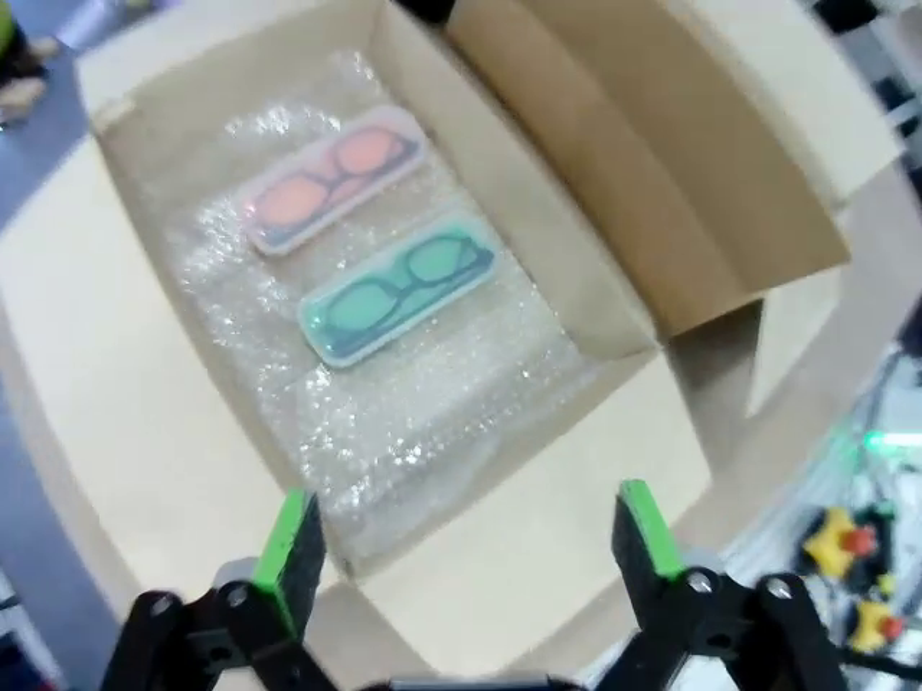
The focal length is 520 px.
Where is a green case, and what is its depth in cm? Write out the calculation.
Pixel: (399, 288)
Edges: (309, 343), (484, 235)
Apparent size = √((484 − 309)² + (343 − 235)²) = 206 px
Physical size ≈ 15.9 cm
Depth = focal length × physical size / apparent size = 520 × 15.9 / 206 = 40.1 cm
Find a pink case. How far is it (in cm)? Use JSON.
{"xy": [334, 176], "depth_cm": 41.4}
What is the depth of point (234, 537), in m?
0.266
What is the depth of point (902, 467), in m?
0.635
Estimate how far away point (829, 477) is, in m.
0.647
